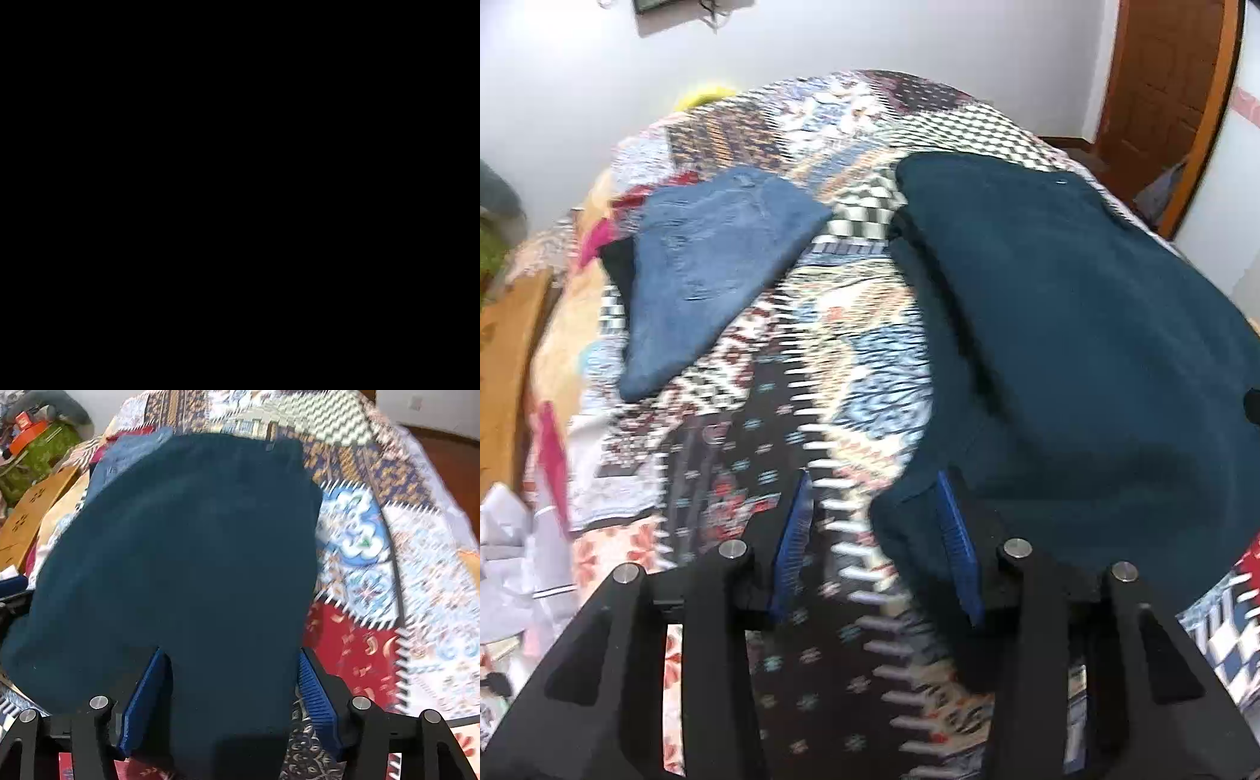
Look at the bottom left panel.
1. How far away from the viewer does the point at (x=238, y=508) sit? Tell me briefly.
Maybe 177 millimeters.
2. How far does the pants at (x=186, y=547) lie from the point of view of this shot? Tell me briefly.
Looks like 156 millimeters.
3. How far apart are the pants at (x=186, y=547) and the point at (x=370, y=554) in real space, point to point? Tell me briefly.
Roughly 205 millimeters.
4. Which object lies further away from the lens, the point at (x=133, y=671) or the point at (x=250, y=461)? Answer in a sentence.
It would be the point at (x=250, y=461).
